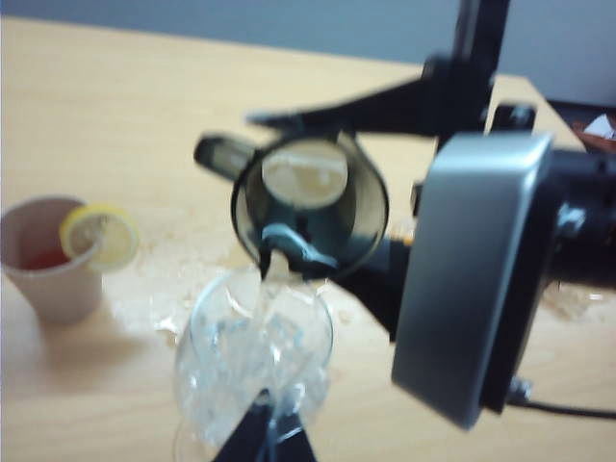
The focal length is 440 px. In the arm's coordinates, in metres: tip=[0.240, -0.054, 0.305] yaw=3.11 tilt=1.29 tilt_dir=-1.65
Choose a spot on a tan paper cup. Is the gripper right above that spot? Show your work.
Tan paper cup: pixel (63, 291)
Going straight down, the gripper lands: below the image
Offset right in the image ≈ -0.145 m
Offset up in the image ≈ 0.154 m
Image right, in the arm's axes = (cos(yaw), sin(yaw)) = (cos(3.11), sin(3.11)) = (-1.000, 0.032)
Image up, in the arm's axes = (-sin(yaw), cos(yaw)) = (-0.032, -1.000)
Move = offset right × image right + offset up × image up = -0.145 × (-1.000, 0.032) + 0.154 × (-0.032, -1.000) = (0.140, -0.159) m
Goal = tip + move = (0.240, -0.054) + (0.140, -0.159) = (0.380, -0.213) m
Distance to move = √(0.140² + (-0.159)²) = 0.212 m
Lined up (within 0.02 m)? 0.212 ≥ 0.02, so no
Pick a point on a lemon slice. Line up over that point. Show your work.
Lemon slice: pixel (101, 225)
Going straight down, the gripper lands: below the image
Offset right in the image ≈ -0.123 m
Offset up in the image ≈ 0.186 m
Image right, in the arm's axes = (cos(yaw), sin(yaw)) = (cos(3.11), sin(3.11)) = (-1.000, 0.032)
Image up, in the arm's axes = (-sin(yaw), cos(yaw)) = (-0.032, -1.000)
Move = offset right × image right + offset up × image up = -0.123 × (-1.000, 0.032) + 0.186 × (-0.032, -1.000) = (0.117, -0.190) m
Goal = tip + move = (0.240, -0.054) + (0.117, -0.190) = (0.357, -0.244) m
Distance to move = √(0.117² + (-0.190)²) = 0.223 m
Already lined up (within 0.02 m)? 0.223 ≥ 0.02, so no
